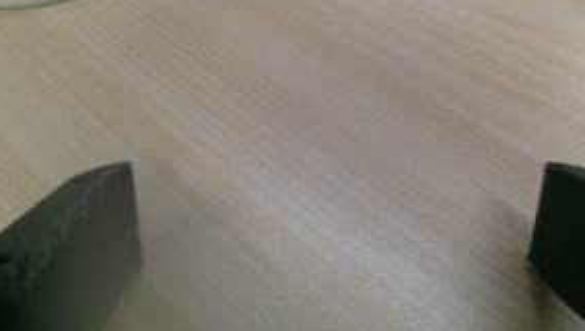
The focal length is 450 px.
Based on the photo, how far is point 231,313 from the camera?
0.097 m

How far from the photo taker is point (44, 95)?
0.402 ft

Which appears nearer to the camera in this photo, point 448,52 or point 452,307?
point 452,307

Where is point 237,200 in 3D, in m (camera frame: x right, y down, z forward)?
(-0.013, 0.008, 0.110)

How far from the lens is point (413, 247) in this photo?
106mm

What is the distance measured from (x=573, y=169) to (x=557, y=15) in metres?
0.081

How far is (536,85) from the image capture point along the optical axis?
12.8 centimetres

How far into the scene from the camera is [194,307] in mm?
97

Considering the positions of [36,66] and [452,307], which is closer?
[452,307]

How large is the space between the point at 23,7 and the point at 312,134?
10.0 centimetres

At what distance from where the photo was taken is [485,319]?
3.89 inches

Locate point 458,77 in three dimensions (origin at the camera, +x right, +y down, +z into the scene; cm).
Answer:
(4.8, -2.6, 12.9)

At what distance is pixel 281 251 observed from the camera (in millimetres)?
104

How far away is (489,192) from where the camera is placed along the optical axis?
0.374ft

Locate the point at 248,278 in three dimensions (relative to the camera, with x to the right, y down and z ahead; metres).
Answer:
(-0.010, 0.025, 0.101)

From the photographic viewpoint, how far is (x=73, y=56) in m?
0.130

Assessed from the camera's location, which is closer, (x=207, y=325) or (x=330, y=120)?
(x=207, y=325)

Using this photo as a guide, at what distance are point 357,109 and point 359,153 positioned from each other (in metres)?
0.013

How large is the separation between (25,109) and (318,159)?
80mm

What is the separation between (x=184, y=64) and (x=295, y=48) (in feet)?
0.108
